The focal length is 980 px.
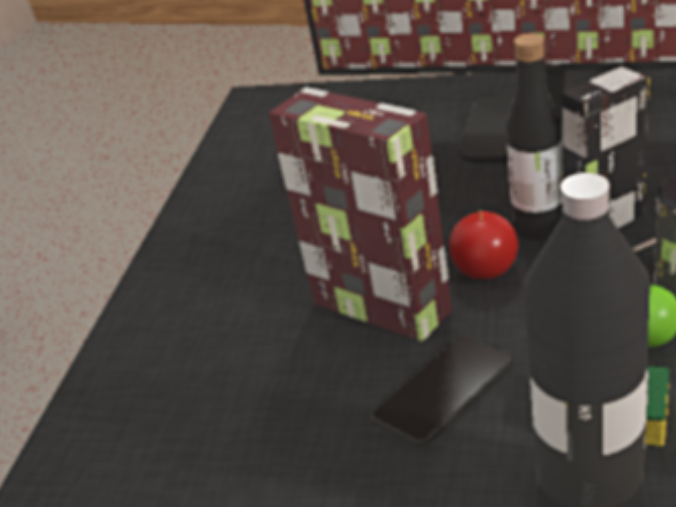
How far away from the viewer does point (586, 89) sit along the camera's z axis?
3.383 ft

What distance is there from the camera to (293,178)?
998 millimetres

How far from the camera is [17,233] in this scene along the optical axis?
276.4 centimetres

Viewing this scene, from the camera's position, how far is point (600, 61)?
1250mm

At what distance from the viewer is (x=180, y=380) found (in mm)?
1027

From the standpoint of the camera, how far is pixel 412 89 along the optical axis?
1.501 metres

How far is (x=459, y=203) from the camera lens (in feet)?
3.999

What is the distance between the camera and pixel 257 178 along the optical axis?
4.436 feet

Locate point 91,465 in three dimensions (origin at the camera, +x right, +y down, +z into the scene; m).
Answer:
(-0.233, 0.202, 0.946)

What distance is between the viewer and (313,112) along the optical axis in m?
0.953

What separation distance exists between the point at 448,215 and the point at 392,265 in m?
0.248

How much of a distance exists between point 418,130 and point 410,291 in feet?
0.543

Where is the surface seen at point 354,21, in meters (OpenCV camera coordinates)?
(0.024, -0.302, 1.313)

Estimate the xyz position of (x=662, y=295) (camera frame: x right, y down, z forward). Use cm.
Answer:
(31.4, 4.0, 91.7)
